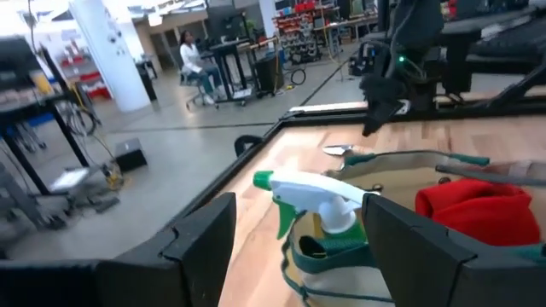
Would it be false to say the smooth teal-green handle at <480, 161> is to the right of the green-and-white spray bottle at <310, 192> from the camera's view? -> No
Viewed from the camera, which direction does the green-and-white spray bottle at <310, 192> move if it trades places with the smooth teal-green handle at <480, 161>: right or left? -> Right
